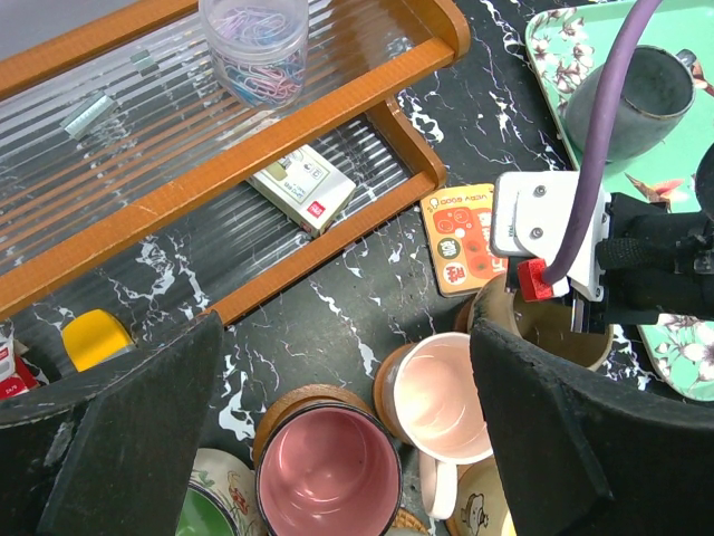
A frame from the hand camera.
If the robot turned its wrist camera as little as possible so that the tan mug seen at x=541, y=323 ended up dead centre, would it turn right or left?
Right
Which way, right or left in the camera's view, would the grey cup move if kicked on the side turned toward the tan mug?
Right
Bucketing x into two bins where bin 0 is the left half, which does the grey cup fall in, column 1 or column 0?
Column 1
